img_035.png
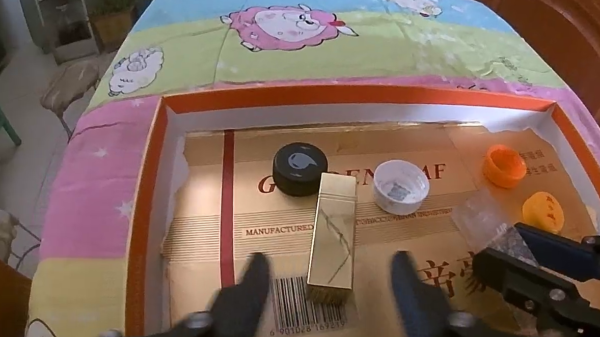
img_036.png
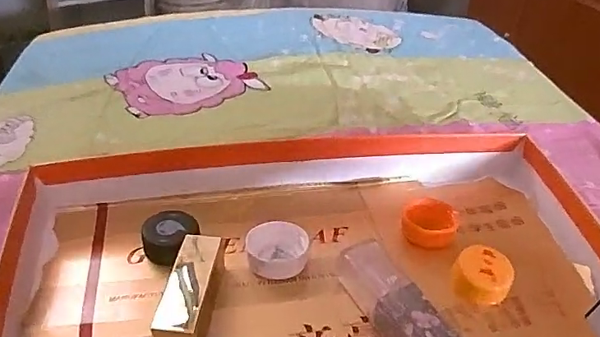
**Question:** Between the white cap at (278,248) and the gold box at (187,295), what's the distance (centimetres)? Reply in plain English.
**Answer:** Going straight from the white cap at (278,248) to the gold box at (187,295) covers 5.4 centimeters.

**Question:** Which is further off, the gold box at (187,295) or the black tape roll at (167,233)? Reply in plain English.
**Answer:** From the camera's viewpoint, the farther of the gold box at (187,295) and the black tape roll at (167,233) is the black tape roll.

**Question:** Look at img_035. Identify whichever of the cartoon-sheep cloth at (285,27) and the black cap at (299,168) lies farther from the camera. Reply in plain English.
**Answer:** Checking the cartoon-sheep cloth at (285,27) against the black cap at (299,168), the farther from the camera turns out to be the cartoon-sheep cloth.

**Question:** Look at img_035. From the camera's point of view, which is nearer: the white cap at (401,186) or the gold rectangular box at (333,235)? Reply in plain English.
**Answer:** When the white cap at (401,186) and the gold rectangular box at (333,235) are compared by distance to the camera, the closer is the gold rectangular box.

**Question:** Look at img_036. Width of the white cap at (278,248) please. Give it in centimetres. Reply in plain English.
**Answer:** The estimated width of the white cap at (278,248) is 3.0 centimeters.

